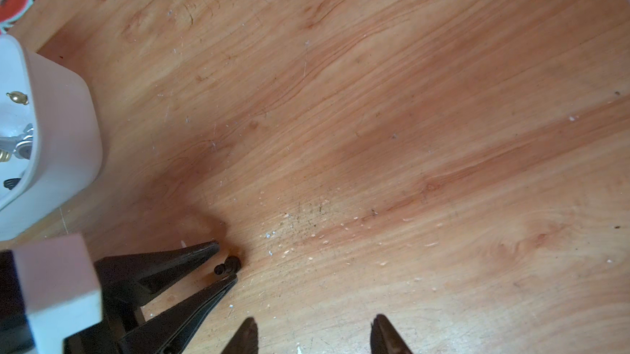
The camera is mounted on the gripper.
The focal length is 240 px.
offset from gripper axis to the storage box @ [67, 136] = left by 257 mm and up by 23 mm
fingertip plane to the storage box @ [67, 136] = 181 mm
